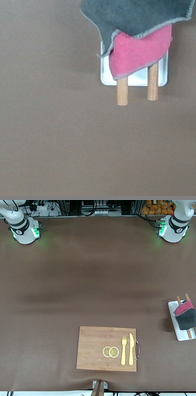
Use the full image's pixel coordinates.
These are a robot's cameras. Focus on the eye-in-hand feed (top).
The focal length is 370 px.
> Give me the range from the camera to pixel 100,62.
59.5 cm
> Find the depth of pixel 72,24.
58.5 cm
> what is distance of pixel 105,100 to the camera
61.0 cm
